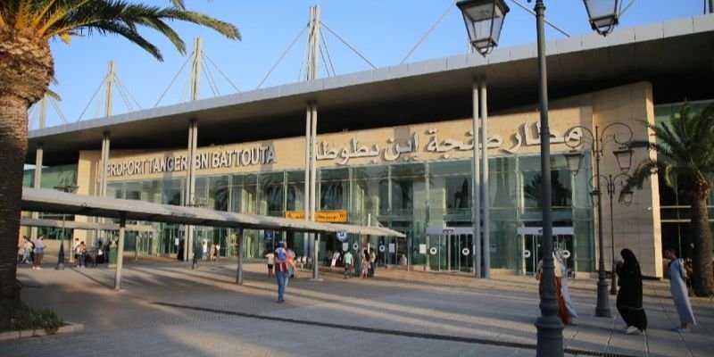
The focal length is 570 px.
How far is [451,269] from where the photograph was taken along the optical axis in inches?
1329

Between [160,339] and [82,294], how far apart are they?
8.83 metres

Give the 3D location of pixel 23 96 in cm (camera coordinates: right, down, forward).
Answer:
(-580, -142, 997)

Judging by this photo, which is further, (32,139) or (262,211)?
(32,139)

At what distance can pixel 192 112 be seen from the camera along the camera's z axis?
4147cm

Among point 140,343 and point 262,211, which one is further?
point 262,211

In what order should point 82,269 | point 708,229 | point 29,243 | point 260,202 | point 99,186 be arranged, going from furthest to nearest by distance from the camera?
point 99,186 > point 260,202 > point 29,243 > point 82,269 > point 708,229

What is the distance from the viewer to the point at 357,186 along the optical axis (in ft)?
125

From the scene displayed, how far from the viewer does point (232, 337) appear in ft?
33.0

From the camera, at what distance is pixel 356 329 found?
36.9ft

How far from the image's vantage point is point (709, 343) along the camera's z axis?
1029 cm

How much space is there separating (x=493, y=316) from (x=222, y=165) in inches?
1335

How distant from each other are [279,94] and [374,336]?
27.3m

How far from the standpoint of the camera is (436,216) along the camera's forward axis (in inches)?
1377

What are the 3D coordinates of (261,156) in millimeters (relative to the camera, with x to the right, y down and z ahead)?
(-6990, -1608, 42125)

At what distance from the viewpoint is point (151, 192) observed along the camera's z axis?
49531mm

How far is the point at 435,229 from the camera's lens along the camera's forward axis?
34.5 metres

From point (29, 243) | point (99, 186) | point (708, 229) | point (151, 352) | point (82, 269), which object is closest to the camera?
point (151, 352)

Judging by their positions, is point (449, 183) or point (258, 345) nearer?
point (258, 345)

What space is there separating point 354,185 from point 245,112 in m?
9.82

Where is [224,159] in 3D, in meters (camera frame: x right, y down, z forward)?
(-10.28, -1.49, 44.44)

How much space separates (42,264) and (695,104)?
124ft

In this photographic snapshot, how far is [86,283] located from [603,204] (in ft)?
82.4
